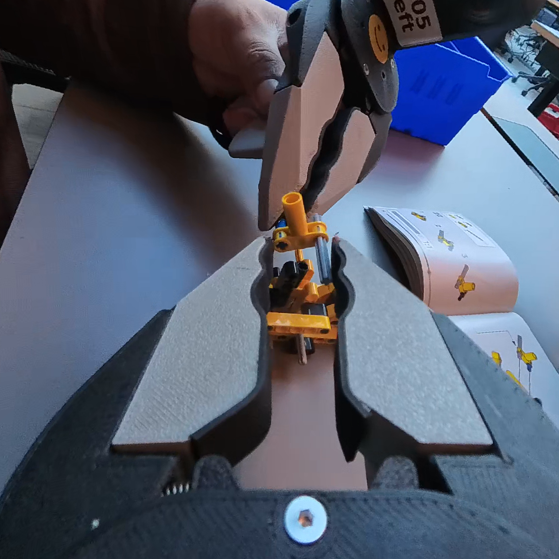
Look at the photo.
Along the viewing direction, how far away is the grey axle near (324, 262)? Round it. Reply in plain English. The depth is 0.13 metres.
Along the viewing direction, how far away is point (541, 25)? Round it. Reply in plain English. The depth is 1.80 metres.
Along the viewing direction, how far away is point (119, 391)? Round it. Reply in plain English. The depth is 0.08 metres.
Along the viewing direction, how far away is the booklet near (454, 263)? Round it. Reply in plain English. The depth is 0.27 metres.
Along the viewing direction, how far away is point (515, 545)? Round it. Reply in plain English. The depth is 0.05 metres.
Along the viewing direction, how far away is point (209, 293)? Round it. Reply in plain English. The depth is 0.10 metres.
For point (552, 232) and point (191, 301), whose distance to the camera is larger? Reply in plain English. Point (552, 232) is further.
